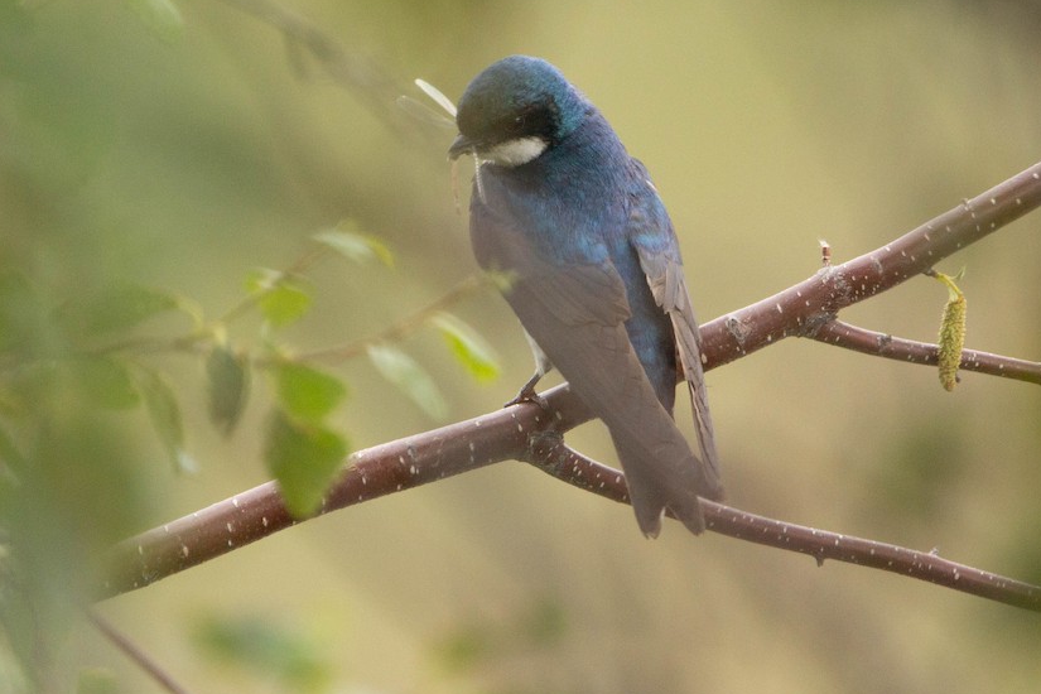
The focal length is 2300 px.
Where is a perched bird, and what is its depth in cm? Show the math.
Pixel: (589, 273)
Edges: (499, 64), (698, 531)
Apparent span = √((698 − 499)² + (531 − 64)²) = 508 px
Real span ≈ 13.0 cm
Distance from the camera = focal length × real span / apparent span = 2300 × 13.0 / 508 = 58.9 cm
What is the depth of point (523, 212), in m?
0.605
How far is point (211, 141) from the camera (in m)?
0.266
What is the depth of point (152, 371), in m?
0.367
